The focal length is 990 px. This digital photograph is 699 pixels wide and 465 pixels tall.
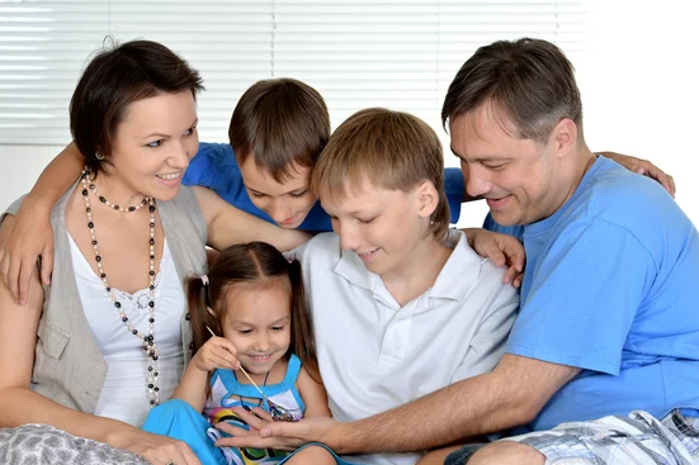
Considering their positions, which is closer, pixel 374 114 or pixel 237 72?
pixel 374 114

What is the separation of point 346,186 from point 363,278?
27 centimetres

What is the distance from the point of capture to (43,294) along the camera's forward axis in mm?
2184

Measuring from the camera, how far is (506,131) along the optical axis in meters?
2.02

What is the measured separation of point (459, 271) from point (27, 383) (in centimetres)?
98

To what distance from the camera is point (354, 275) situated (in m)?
2.27

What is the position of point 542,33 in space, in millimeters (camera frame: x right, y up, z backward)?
(887, 916, -4543)

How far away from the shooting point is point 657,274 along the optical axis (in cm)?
189

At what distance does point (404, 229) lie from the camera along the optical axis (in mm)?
2115

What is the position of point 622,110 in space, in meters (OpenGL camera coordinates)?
(1.26, 0.56, -4.56)

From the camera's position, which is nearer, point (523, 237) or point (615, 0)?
point (523, 237)

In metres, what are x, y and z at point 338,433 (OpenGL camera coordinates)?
(-0.02, -0.43, -2.09)

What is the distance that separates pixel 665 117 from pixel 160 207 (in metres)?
2.91

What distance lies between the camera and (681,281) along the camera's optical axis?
1901 millimetres

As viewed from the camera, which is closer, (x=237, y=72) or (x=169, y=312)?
(x=169, y=312)

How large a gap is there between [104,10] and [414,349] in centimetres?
300

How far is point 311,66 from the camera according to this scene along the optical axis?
4.60 m

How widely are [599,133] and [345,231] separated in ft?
9.07

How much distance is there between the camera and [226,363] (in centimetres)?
216

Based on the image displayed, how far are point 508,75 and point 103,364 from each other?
3.55 feet

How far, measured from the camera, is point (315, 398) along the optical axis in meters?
2.29
